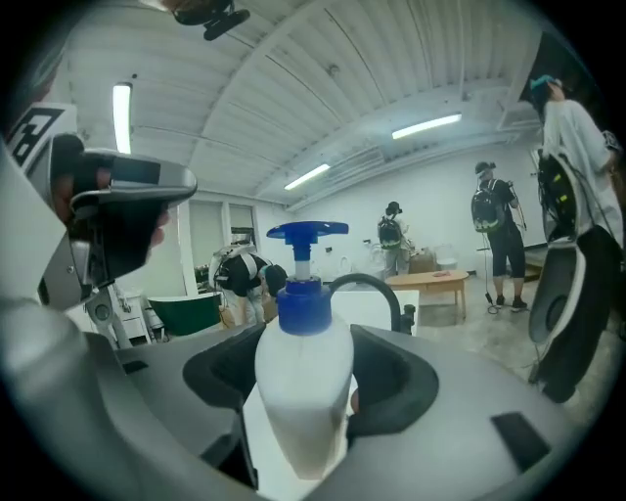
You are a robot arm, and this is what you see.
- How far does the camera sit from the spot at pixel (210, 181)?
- 2.69 meters.
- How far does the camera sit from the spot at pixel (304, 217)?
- 4.62 meters.
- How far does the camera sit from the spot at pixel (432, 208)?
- 2.49 meters.
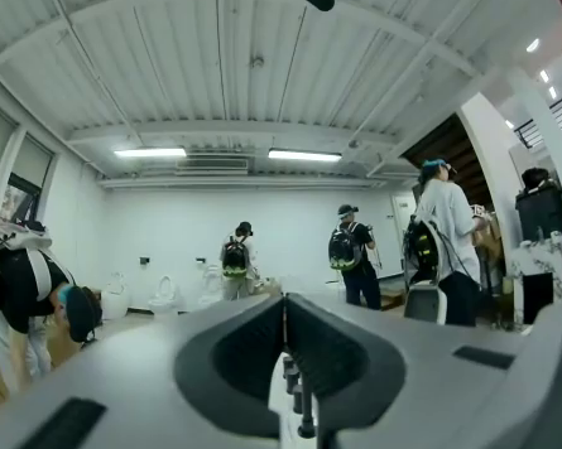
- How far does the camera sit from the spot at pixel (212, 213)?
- 3.62 meters.
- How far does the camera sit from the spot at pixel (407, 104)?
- 1.97 meters.
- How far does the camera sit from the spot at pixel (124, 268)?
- 3.15 meters.
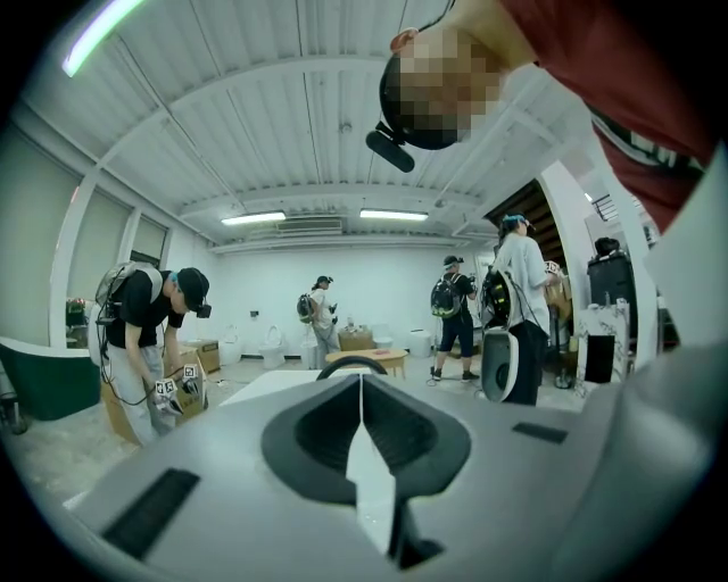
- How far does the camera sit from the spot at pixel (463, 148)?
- 1.59 meters.
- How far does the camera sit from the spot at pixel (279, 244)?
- 3.33 meters.
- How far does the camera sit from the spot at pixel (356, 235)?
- 3.53 meters.
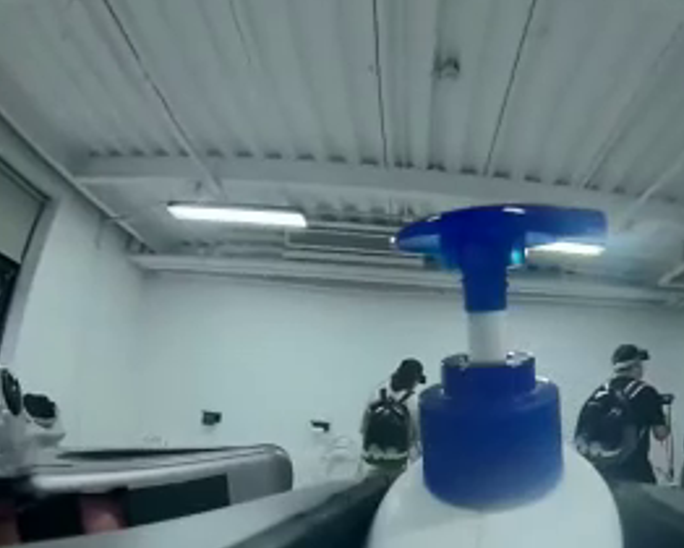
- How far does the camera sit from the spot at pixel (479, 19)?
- 1.60 meters.
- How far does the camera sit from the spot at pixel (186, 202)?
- 3.39 meters.
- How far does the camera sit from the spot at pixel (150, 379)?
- 4.33 meters.
